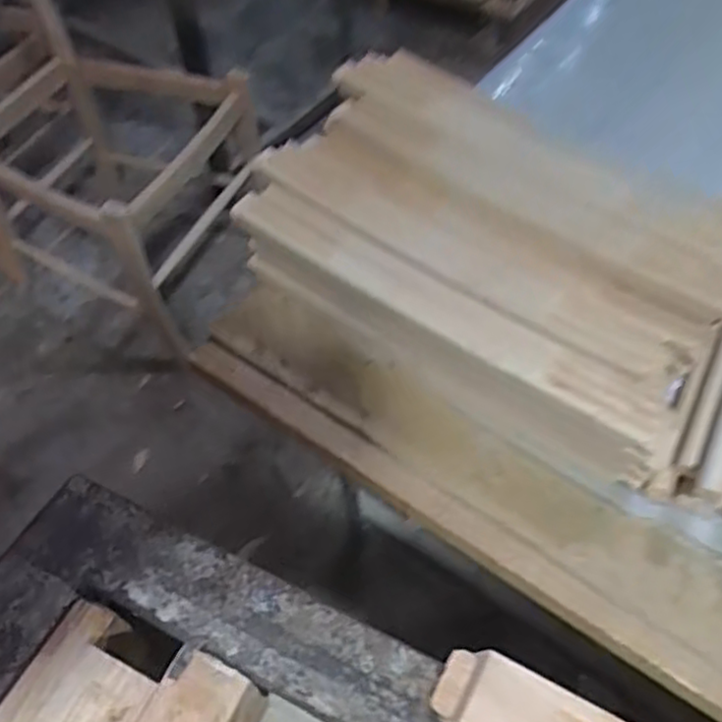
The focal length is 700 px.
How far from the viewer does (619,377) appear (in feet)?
1.67

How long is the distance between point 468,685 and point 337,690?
3.08 inches

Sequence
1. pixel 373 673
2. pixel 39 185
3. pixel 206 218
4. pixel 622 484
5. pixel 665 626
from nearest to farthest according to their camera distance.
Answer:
pixel 373 673, pixel 665 626, pixel 622 484, pixel 39 185, pixel 206 218

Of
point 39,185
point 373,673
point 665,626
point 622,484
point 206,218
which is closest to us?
point 373,673

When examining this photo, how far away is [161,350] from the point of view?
1.55 metres

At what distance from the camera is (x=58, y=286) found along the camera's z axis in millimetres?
1634

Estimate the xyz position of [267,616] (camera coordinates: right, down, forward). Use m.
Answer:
(-0.059, 0.162, 0.442)

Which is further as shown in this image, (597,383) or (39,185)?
(39,185)

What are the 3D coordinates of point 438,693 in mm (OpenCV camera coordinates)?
(46, 197, 409)

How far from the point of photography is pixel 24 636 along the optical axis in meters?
0.44

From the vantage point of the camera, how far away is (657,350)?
51.6 centimetres

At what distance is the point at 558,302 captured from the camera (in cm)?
55.9

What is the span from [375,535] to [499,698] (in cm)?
91.2

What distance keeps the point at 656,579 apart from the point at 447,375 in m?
0.22

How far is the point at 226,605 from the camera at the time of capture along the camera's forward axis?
447 mm

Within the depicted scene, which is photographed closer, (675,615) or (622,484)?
(675,615)

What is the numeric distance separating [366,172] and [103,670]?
450 millimetres

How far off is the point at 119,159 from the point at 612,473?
147.3 centimetres

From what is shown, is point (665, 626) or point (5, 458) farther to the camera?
point (5, 458)

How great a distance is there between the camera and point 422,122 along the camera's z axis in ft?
2.21

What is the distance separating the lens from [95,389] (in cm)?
148.0

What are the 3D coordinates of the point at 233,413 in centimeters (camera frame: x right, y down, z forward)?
(-26.2, 10.9, 144.5)

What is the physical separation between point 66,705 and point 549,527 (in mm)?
348
